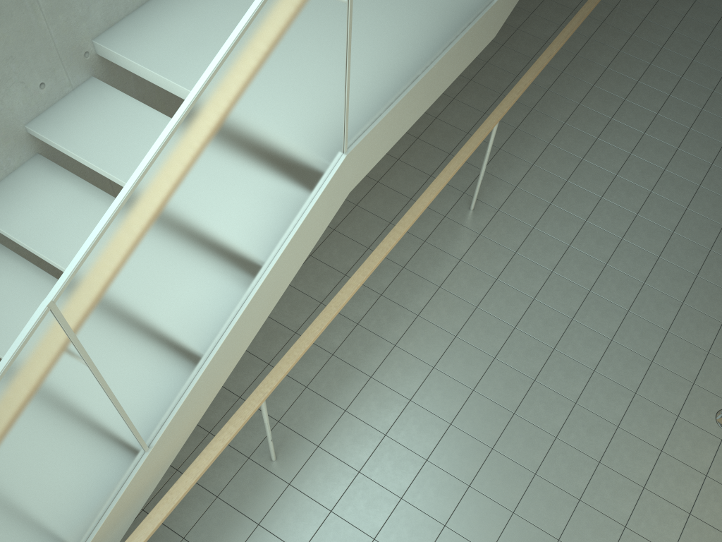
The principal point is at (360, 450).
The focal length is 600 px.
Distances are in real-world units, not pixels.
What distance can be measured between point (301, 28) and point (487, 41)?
200 cm

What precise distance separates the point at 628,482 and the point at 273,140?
304cm

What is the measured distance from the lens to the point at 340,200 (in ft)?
9.68

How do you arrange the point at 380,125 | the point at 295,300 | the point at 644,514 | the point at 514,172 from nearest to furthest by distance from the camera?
the point at 380,125
the point at 644,514
the point at 295,300
the point at 514,172

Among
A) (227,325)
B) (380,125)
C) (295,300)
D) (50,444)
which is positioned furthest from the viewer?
(295,300)

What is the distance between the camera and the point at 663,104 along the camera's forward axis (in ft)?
18.3

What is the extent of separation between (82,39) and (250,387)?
2.07 metres

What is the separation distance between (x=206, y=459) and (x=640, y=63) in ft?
19.3

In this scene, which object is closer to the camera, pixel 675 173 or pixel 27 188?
pixel 27 188

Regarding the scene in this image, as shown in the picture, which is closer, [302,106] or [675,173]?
[302,106]

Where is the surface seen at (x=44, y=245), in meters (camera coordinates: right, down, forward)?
(-1.54, -0.99, 2.91)

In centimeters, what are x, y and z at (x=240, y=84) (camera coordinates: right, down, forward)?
(-39, -117, 191)

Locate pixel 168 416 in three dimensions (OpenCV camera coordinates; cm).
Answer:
(-85, -15, 265)

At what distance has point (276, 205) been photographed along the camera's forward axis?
250 cm

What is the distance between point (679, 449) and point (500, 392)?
127 centimetres

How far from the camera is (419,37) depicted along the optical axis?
279 cm

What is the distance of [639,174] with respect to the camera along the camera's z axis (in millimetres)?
5166

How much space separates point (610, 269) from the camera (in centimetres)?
471

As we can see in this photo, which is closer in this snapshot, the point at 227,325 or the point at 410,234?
the point at 227,325

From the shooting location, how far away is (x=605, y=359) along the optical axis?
435 centimetres

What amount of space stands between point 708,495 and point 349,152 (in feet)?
10.2

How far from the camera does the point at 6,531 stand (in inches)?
82.7

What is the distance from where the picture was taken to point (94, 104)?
3113 mm
